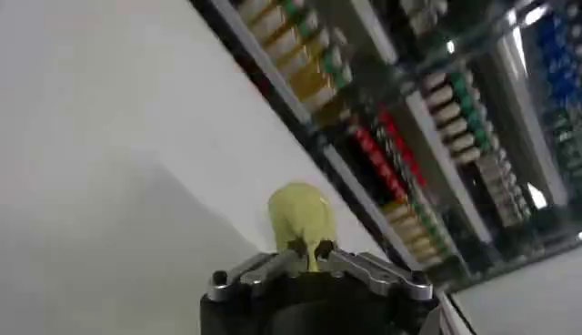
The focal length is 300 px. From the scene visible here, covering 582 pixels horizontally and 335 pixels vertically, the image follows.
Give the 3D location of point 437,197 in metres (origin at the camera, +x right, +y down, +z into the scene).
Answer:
(0.824, 0.145, 1.686)

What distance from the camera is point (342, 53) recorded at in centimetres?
128.2

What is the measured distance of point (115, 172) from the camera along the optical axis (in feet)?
0.688

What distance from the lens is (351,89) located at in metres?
1.077

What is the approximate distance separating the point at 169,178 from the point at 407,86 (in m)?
0.887

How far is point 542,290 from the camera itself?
7.375ft

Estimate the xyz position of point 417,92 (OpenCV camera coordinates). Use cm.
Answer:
(45.4, -28.4, 107.7)

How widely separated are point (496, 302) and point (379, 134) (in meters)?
2.094

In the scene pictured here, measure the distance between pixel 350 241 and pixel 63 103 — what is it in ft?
1.655

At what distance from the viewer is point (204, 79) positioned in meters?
0.392

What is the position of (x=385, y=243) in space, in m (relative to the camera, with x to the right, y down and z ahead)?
(0.501, 0.387, 1.609)

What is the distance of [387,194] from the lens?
1301 mm

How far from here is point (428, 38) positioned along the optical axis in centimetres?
98.8

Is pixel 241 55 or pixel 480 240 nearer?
pixel 241 55

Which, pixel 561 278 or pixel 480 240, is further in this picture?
pixel 561 278

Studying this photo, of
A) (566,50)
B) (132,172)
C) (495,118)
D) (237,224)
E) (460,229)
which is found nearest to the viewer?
(132,172)

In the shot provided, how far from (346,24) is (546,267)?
2331 millimetres

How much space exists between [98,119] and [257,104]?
12.65 inches

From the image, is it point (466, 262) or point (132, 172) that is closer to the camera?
point (132, 172)

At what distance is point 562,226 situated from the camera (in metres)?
1.291

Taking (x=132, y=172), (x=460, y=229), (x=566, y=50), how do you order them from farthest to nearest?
(x=460, y=229) → (x=566, y=50) → (x=132, y=172)

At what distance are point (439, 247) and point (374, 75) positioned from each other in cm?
90.6

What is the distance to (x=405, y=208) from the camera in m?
1.319
